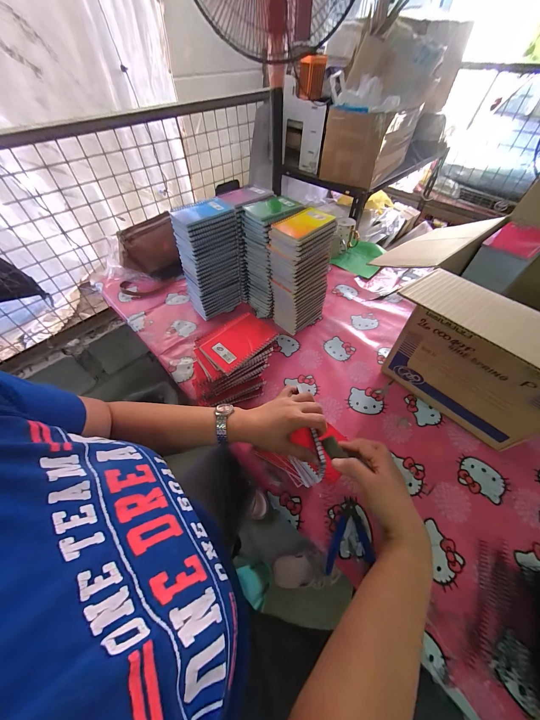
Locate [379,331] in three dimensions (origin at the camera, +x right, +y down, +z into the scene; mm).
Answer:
(321, -84, 746)

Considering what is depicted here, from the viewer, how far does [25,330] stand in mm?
879

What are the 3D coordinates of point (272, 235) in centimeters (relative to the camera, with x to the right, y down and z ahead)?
(0.5, -27.9, 57.1)

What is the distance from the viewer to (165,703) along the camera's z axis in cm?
14.8

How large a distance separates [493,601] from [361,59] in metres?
1.459

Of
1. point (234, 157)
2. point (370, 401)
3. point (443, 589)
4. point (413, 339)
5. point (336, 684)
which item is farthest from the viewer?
point (234, 157)

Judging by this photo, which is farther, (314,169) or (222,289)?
(314,169)

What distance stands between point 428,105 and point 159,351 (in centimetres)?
154.2

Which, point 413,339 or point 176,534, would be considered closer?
point 176,534

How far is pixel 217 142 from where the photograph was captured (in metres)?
0.995

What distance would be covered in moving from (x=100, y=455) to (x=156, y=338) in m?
0.547

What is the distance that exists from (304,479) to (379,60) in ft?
4.335

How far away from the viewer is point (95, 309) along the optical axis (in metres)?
1.008

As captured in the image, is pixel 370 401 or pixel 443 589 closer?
pixel 443 589

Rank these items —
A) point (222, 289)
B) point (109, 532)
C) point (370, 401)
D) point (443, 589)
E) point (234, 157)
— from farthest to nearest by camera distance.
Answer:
1. point (234, 157)
2. point (222, 289)
3. point (370, 401)
4. point (443, 589)
5. point (109, 532)

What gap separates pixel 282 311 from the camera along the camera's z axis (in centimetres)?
72.0

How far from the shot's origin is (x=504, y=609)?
1.245ft

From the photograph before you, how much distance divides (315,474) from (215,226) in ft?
1.895

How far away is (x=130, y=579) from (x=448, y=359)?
0.567 meters

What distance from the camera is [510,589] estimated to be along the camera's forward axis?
392 millimetres

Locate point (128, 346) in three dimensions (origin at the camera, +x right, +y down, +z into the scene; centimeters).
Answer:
(-58.9, -5.7, 106.0)

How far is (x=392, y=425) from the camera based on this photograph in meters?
0.566

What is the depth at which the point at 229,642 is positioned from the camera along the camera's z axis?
206 millimetres
